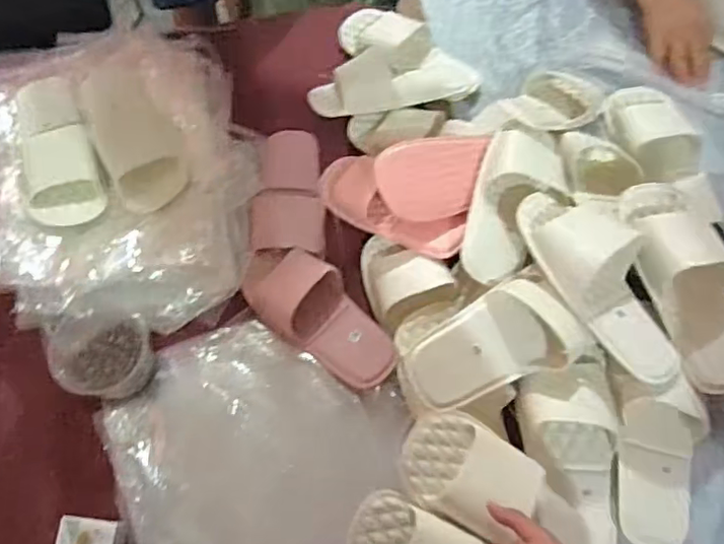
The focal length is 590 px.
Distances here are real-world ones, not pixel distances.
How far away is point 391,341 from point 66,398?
41.4cm

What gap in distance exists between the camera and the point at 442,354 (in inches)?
26.07

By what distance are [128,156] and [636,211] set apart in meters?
0.655

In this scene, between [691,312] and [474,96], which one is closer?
[691,312]

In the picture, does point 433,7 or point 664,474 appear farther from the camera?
point 433,7

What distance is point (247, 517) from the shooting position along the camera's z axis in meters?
0.650

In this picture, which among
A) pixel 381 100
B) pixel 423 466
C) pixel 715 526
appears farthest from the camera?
pixel 381 100

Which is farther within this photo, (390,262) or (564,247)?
(390,262)

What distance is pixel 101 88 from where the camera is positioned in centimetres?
86.0

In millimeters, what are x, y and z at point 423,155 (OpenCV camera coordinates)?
(74, -143, 762)

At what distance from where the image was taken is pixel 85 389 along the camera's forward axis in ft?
2.206

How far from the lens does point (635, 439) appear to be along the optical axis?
0.657 meters

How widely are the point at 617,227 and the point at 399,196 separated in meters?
0.252

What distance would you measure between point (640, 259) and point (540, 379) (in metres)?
0.176

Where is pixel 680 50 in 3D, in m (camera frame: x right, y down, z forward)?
(0.441, -0.306, 0.890)

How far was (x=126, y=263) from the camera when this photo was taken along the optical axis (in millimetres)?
741

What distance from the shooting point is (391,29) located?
91.8 centimetres

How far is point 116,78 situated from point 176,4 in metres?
0.413

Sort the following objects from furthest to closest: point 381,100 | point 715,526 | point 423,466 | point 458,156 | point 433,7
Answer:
point 433,7 > point 381,100 > point 458,156 > point 715,526 > point 423,466

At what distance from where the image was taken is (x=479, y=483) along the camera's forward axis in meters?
0.566

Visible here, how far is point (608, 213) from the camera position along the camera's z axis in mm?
713

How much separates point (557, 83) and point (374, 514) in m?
0.641

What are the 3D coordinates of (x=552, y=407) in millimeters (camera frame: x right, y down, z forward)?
(208, 151, 665)
